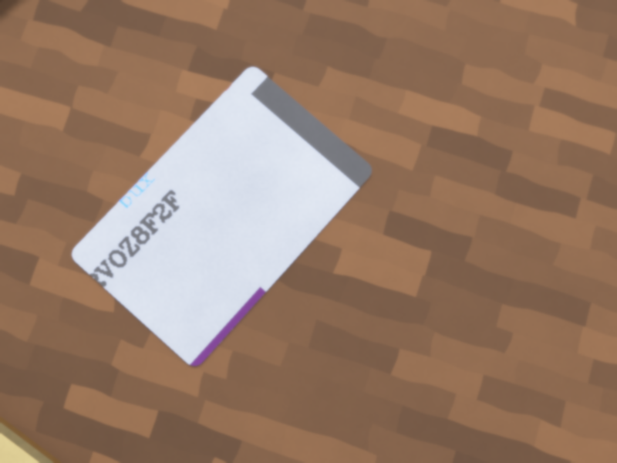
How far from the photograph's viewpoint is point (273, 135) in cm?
29.1

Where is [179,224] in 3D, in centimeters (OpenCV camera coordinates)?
(-4.1, -0.2, 28.4)

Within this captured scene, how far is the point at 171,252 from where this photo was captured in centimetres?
28.2

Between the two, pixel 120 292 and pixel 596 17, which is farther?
pixel 596 17

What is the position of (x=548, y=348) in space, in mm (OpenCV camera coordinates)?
(76, 37, 283)

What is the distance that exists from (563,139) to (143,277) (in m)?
0.145

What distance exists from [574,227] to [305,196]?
0.088 metres

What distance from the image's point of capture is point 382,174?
0.291 meters

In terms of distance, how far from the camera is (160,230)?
283 mm

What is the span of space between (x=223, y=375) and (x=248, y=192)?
5.8 centimetres

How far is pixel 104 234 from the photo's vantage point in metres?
0.282

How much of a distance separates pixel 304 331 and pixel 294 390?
1.9 cm

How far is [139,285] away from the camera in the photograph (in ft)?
0.916

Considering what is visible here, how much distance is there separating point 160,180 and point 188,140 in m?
0.016

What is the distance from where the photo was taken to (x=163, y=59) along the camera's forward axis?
29.5 cm

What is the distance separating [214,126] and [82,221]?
0.052m

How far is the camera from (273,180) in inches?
11.34

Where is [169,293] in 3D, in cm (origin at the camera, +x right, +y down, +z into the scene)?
(-4.3, 1.9, 27.9)

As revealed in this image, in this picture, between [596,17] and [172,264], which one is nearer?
[172,264]

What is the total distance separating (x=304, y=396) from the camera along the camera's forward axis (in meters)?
0.276
